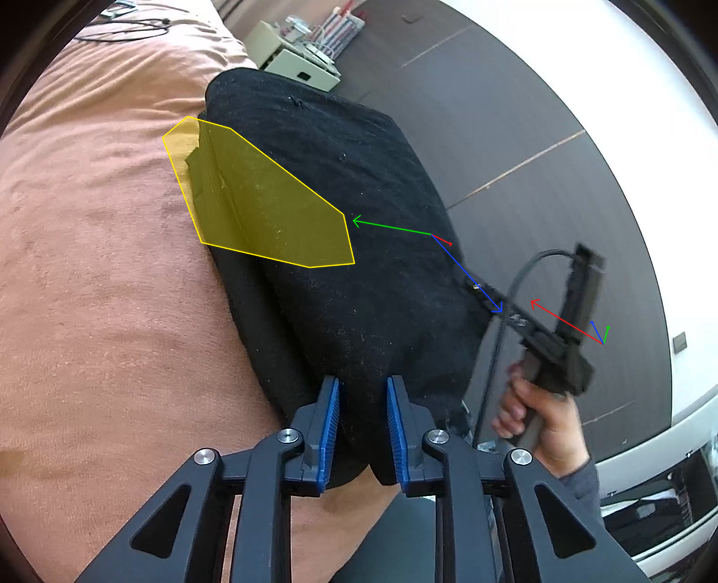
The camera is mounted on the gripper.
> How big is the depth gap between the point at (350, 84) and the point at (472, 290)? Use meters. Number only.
0.778
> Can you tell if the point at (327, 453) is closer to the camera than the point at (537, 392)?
Yes
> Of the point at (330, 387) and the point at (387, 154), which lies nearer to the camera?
point at (330, 387)
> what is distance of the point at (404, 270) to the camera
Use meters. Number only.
0.172
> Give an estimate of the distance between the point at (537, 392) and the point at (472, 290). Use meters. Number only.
0.123
